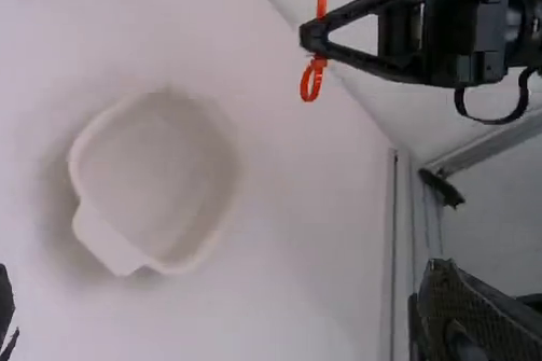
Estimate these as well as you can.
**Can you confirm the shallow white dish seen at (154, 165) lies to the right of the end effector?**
No

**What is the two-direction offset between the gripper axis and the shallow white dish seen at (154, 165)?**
Left by 6.1 centimeters; down by 14.2 centimeters

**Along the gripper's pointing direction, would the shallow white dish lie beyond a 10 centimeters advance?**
Yes

